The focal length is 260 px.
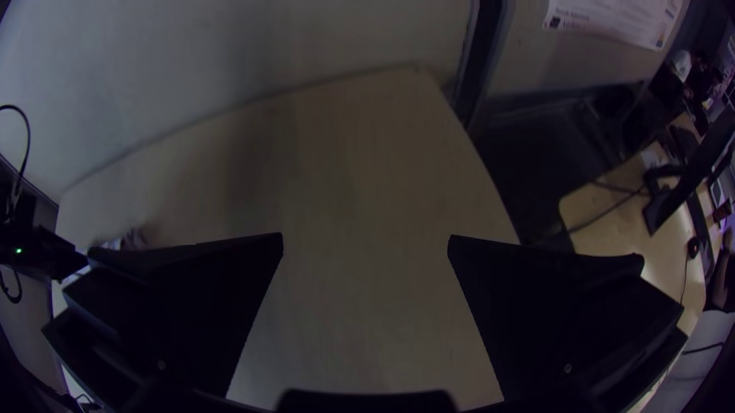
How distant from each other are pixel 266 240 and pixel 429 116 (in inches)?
15.50

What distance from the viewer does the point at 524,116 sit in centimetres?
159.1

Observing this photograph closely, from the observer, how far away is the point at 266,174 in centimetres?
39.7

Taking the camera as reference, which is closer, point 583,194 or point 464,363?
point 464,363

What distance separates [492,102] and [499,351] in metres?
0.74

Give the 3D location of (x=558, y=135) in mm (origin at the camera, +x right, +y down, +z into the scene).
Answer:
(1372, -278, 1499)

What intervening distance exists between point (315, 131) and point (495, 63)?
1.513 ft

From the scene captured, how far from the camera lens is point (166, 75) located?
1.213 feet

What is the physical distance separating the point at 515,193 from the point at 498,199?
1170mm

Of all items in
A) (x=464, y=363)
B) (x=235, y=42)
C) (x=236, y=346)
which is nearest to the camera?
(x=236, y=346)

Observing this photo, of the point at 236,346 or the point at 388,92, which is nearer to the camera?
the point at 236,346

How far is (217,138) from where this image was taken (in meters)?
0.44

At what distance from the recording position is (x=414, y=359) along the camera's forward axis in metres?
0.26

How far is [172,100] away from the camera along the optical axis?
1.379ft

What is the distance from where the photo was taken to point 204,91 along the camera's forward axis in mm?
434

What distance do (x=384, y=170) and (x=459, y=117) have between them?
43.1 centimetres

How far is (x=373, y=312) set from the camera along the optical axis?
294 mm

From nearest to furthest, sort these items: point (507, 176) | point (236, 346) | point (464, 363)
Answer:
point (236, 346) < point (464, 363) < point (507, 176)

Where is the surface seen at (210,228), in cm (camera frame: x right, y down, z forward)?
(-24.5, 8.5, 35.6)

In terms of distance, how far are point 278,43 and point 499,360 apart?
49.4cm

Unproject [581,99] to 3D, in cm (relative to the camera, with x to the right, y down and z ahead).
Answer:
(176.0, -61.9, 155.0)

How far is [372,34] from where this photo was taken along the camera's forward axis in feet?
1.44

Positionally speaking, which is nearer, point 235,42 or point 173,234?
point 173,234
